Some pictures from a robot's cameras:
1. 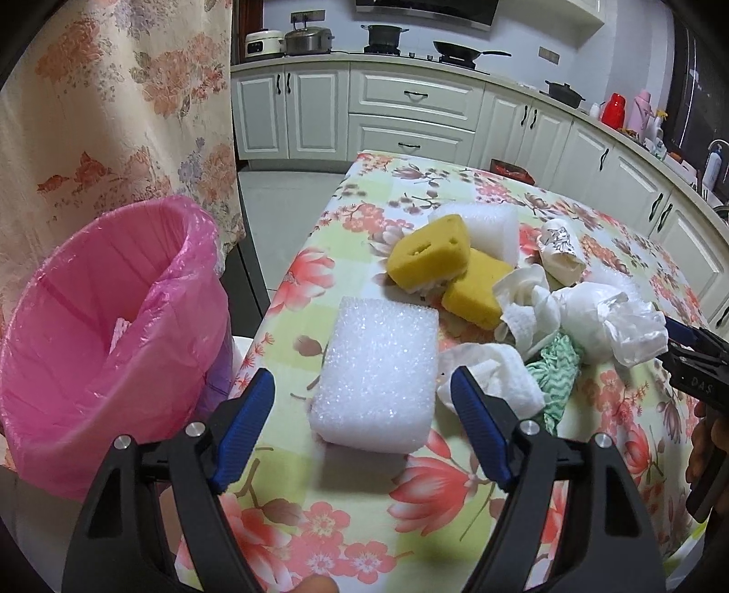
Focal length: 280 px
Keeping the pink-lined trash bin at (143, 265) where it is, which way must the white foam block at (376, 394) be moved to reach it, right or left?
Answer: Left.
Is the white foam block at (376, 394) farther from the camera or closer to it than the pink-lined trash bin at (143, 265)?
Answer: Closer.
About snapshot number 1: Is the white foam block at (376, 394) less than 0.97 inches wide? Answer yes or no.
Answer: No.
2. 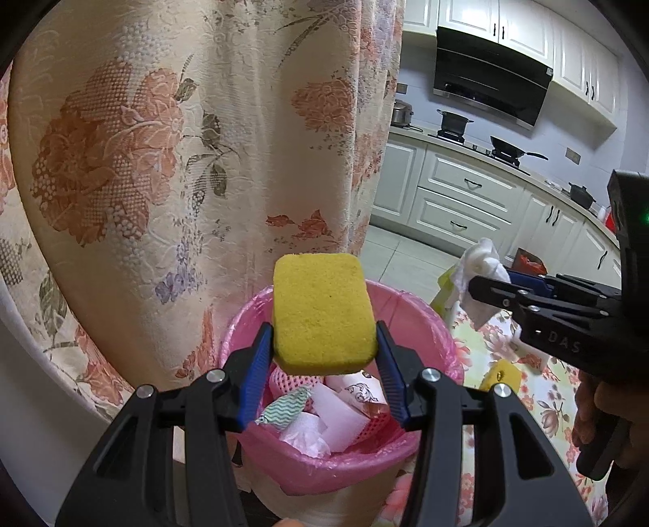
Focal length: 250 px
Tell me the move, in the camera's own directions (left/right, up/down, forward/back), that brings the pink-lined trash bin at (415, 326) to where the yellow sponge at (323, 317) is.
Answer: 4.5 inches to the left; 2.0 inches up; 6.8 inches back.
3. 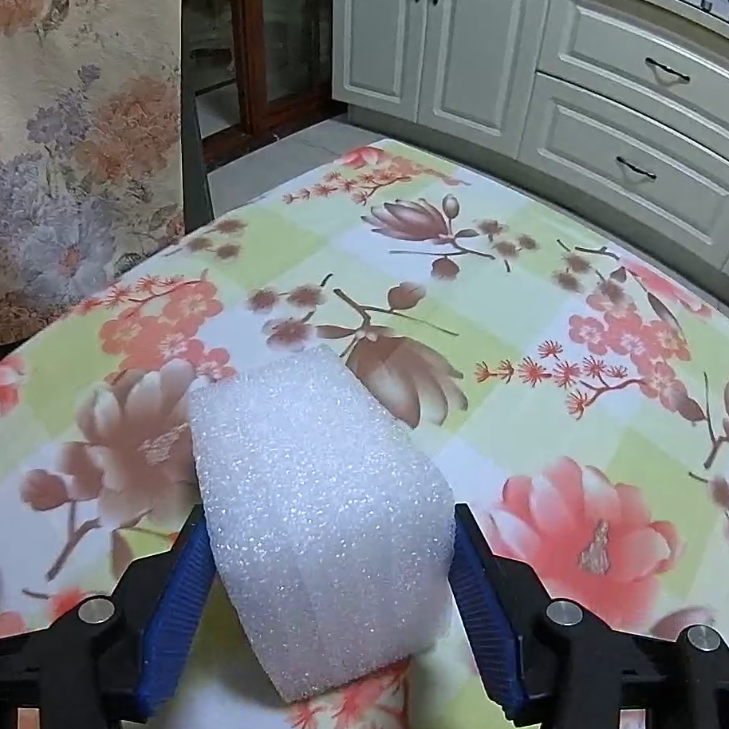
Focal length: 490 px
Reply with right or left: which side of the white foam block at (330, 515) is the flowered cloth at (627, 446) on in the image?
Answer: Right.
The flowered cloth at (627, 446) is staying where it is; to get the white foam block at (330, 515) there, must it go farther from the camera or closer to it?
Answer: Farther.
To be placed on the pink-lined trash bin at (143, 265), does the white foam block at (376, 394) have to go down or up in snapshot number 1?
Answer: Up.
